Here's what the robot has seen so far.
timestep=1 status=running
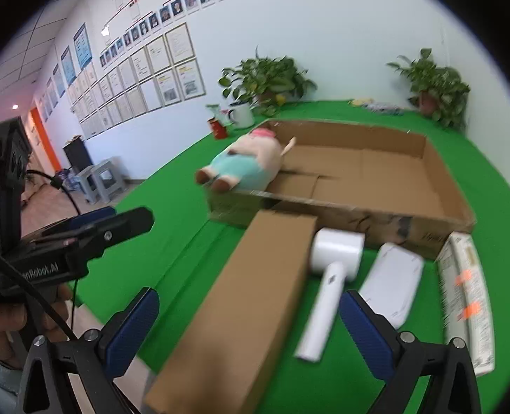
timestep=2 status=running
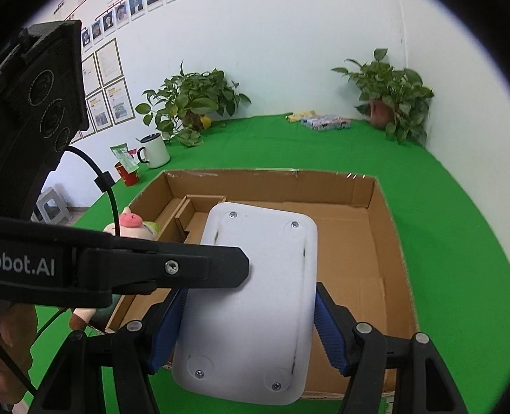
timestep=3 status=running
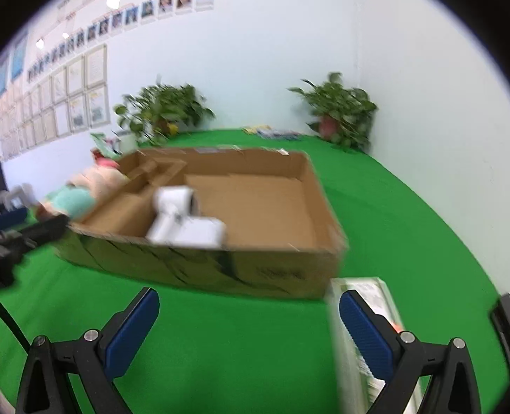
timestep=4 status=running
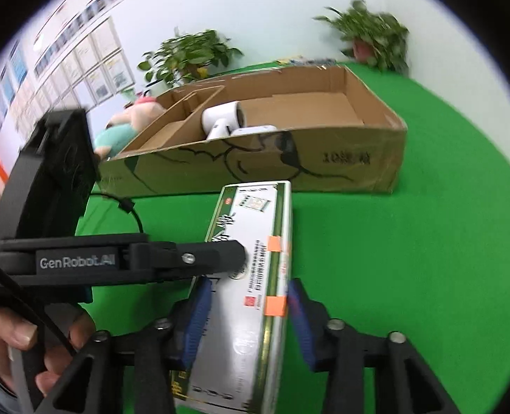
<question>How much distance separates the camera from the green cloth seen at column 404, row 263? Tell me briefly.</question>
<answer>Estimated at 144 mm.</answer>
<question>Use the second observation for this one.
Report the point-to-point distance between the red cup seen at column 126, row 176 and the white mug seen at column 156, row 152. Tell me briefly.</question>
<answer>That's roughly 136 mm.</answer>
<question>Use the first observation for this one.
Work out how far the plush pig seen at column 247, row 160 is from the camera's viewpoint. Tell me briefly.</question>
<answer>The plush pig seen at column 247, row 160 sits about 346 mm away.</answer>
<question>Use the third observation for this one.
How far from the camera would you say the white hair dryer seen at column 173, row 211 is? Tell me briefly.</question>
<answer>Depth: 297 mm.</answer>
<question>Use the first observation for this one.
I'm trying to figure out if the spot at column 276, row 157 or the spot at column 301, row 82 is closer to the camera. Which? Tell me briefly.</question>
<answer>The spot at column 276, row 157 is in front.</answer>
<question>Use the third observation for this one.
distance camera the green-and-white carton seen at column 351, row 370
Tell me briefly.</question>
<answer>The depth is 132 mm.</answer>
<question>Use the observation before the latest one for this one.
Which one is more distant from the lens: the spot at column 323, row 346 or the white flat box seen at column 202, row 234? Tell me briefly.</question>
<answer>The farther one is the white flat box seen at column 202, row 234.</answer>
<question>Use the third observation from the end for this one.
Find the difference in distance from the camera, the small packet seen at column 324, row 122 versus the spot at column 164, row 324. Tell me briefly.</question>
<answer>The small packet seen at column 324, row 122 sits 734 mm further back.</answer>
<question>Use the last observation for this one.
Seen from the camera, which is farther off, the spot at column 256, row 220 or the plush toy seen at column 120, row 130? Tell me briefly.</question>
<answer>The plush toy seen at column 120, row 130 is more distant.</answer>
